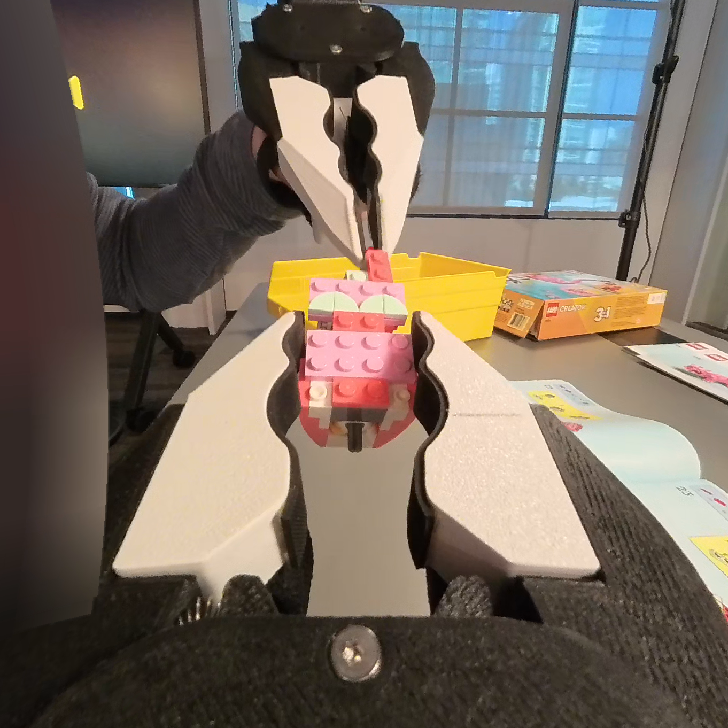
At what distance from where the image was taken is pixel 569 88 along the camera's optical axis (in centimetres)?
299.6

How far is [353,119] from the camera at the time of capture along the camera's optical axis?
0.637 feet

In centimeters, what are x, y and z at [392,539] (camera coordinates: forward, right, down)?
(26.7, 1.7, 10.7)

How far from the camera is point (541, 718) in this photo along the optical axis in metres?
0.05

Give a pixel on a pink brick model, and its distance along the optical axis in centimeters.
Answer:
(357,368), 12.4 centimeters

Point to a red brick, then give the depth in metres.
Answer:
(378, 265), 0.155 metres

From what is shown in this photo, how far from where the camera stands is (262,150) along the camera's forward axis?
0.719ft

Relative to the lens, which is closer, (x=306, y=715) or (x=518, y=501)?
(x=306, y=715)

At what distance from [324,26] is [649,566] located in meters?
0.25

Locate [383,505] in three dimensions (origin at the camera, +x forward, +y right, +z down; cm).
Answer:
(29.6, 1.2, 9.6)

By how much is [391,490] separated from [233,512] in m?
0.25

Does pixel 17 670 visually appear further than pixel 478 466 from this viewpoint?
No

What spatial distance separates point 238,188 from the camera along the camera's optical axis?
291 millimetres

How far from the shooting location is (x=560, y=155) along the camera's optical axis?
3.14m

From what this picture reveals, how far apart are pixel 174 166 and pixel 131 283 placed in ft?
4.66

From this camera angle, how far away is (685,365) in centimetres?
53.9

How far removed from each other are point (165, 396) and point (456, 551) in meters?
2.09

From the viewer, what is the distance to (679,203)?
312.7cm
